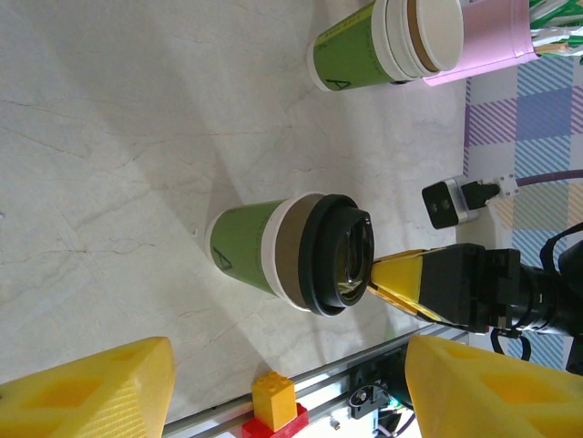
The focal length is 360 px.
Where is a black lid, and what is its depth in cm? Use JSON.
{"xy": [337, 246], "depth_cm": 22.5}
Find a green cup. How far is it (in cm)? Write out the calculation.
Location: (349, 57)
Opposite edges: (343, 20), (363, 85)
Size in the image = sqrt((363 - 343)^2 + (85 - 20)^2) = 68 px
Actual size ≈ 6.7 cm
Depth = focal length * actual size / size in the image = 360 * 6.7 / 68 = 35.5 cm
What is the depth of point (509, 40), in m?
0.481
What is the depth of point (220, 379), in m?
0.340
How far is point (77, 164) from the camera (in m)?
0.252
